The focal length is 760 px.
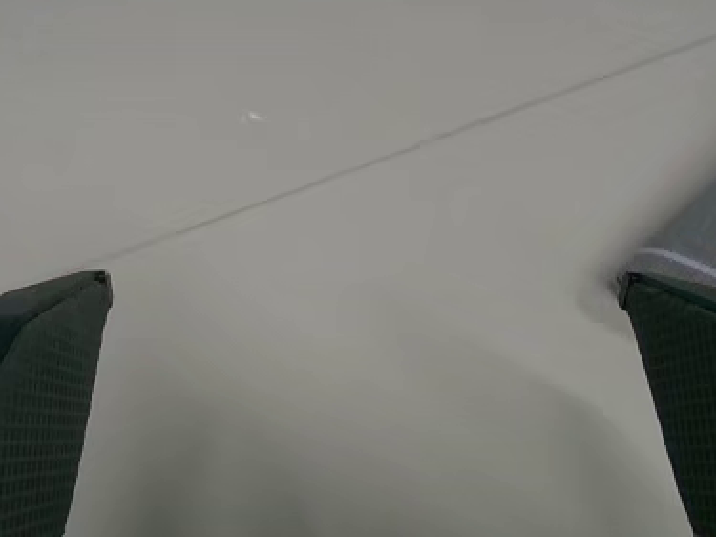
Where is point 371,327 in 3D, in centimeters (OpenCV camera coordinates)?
(0.3, 1.3, 16.9)

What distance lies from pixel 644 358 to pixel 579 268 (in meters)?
0.086

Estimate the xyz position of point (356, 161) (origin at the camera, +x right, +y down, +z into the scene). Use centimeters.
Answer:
(-0.1, -3.3, 23.2)

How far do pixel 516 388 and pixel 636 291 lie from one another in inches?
2.08

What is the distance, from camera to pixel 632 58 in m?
0.278

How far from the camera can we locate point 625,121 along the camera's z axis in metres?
0.241

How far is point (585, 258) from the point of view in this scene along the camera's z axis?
18.8cm

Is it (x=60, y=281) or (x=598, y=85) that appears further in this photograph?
(x=598, y=85)

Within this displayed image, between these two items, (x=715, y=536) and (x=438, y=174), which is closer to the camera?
(x=715, y=536)

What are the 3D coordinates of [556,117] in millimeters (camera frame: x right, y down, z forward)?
(63, -49, 247)

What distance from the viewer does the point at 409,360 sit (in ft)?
0.527

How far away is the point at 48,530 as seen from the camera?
0.077m

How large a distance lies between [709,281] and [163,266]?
0.127 meters

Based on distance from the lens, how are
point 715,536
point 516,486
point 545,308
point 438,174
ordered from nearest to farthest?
point 715,536 < point 516,486 < point 545,308 < point 438,174

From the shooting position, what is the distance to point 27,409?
0.072m

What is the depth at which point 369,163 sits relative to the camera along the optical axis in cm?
23.2

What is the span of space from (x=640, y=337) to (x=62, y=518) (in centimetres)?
7.4

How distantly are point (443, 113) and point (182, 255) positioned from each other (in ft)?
0.346

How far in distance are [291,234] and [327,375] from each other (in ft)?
0.187

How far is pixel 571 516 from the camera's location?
0.402ft

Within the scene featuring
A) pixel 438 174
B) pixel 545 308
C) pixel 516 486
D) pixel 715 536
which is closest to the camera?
pixel 715 536

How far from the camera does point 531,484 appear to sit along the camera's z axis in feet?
0.428
